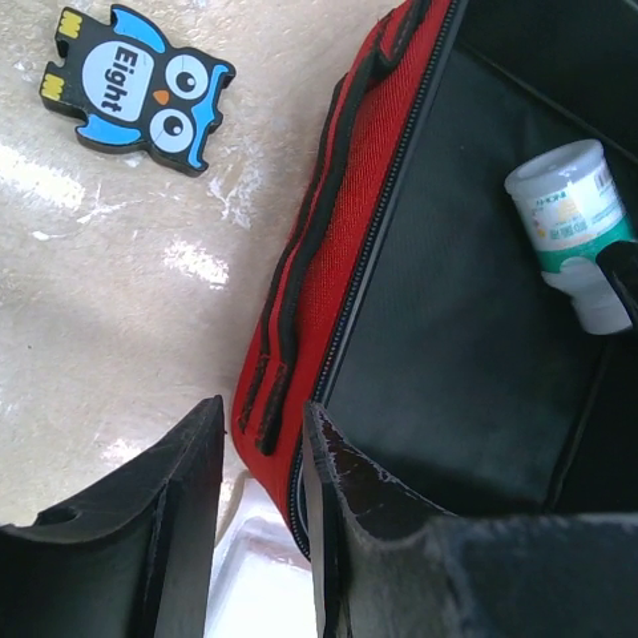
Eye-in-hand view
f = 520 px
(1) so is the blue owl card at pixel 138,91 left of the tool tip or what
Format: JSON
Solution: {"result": true}
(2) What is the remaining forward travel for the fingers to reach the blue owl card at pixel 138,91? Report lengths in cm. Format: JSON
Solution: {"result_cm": 12.7}
